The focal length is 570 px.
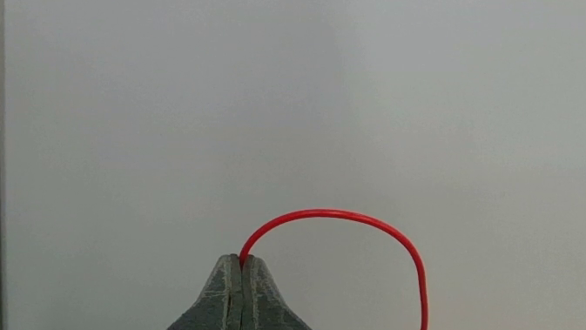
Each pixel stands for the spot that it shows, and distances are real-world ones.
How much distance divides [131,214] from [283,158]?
0.151 meters

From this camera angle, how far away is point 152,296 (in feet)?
1.806

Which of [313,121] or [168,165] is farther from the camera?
[168,165]

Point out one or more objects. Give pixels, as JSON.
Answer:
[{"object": "thin red cable", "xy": [360, 218]}]

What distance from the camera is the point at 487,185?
44.5 centimetres

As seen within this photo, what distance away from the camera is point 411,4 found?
0.373 metres

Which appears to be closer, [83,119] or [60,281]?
[83,119]

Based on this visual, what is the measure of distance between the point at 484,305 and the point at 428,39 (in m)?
0.261

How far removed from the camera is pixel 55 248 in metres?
0.523

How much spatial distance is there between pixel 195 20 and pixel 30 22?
0.399ft

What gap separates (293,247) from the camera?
49.7cm

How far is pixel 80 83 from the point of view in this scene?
42.0cm

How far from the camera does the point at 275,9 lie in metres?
0.380

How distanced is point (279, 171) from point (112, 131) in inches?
5.40

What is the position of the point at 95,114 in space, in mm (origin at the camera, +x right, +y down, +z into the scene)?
(-155, -39, 434)

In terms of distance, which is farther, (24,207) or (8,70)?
(24,207)

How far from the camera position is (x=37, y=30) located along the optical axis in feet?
1.309

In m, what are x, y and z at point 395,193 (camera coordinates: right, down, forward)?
(0.080, 0.023, 0.456)
